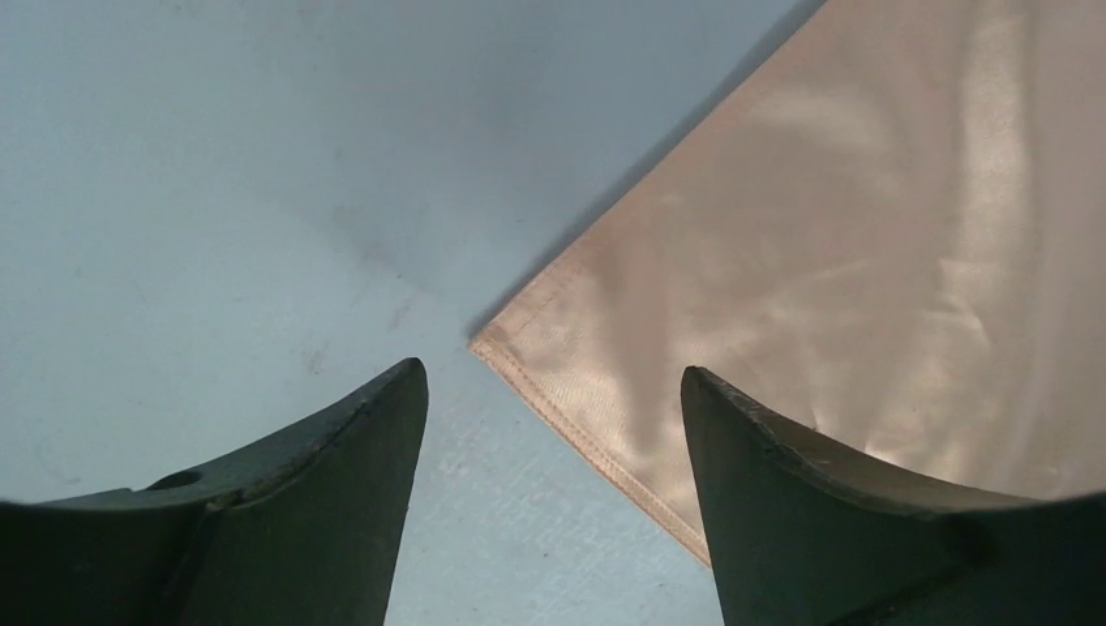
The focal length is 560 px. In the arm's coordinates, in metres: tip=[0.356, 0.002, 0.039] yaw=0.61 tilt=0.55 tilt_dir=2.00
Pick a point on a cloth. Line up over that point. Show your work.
Cloth: pixel (851, 254)
Spot straight below the gripper: (540, 339)
Gap right in the picture ≈ 0.099 m
Gap up in the picture ≈ 0.025 m
Picture right, in the arm's axes = (cos(yaw), sin(yaw)) = (cos(0.61), sin(0.61)) = (0.820, 0.573)
Picture up, in the arm's axes = (-sin(yaw), cos(yaw)) = (-0.573, 0.820)
Move = gap right · picture right + gap up · picture up = 0.099 · (0.820, 0.573) + 0.025 · (-0.573, 0.820) = (0.067, 0.077) m
Target = tip + move = (0.356, 0.002) + (0.067, 0.077) = (0.423, 0.079) m
Distance to move = √(0.067² + 0.077²) = 0.102 m
Lined up to begin with (within 0.02 m)? 0.102 ≥ 0.02, so no
